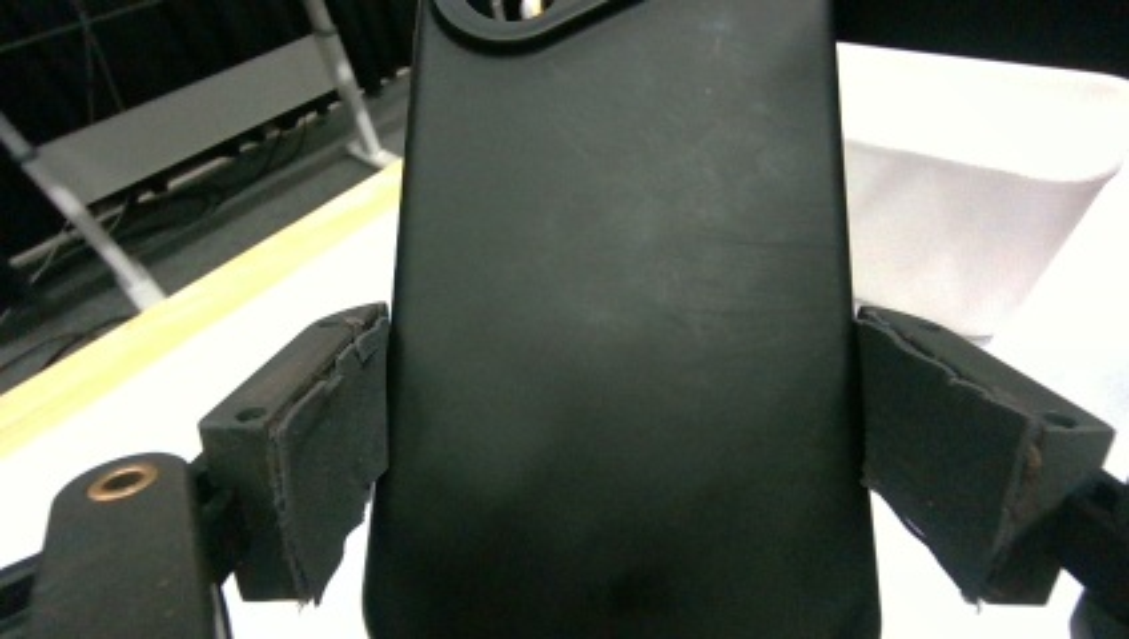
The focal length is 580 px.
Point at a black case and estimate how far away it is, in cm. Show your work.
Pixel: (621, 496)
Opposite edges: (395, 318), (850, 318)
Span in the image = 850 − 395 = 455 px
Real span ≈ 7.5 cm
Distance = focal length × real span ÷ span in the image = 580 × 7.5 ÷ 455 = 9.6 cm
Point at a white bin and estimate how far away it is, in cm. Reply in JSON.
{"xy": [981, 190], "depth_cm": 23.2}
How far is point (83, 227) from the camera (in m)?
1.339
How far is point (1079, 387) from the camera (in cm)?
25.6
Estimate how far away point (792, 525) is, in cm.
8.8
